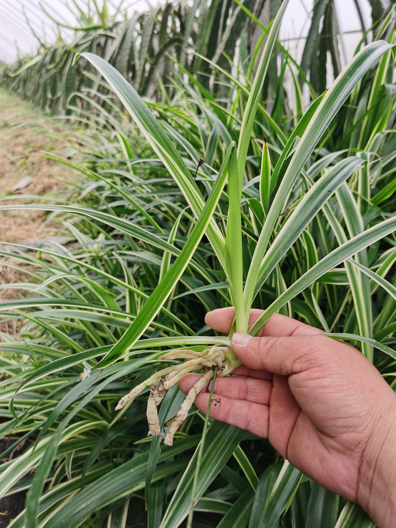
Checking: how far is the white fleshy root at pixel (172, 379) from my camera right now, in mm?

242 mm or so.

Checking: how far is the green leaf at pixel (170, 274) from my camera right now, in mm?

213 mm or so.

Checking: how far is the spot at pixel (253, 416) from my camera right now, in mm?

310 mm or so.

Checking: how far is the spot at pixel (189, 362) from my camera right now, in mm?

255 mm or so.

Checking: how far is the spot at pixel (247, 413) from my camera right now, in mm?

309 mm or so.

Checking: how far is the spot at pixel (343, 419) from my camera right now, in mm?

258 mm or so.

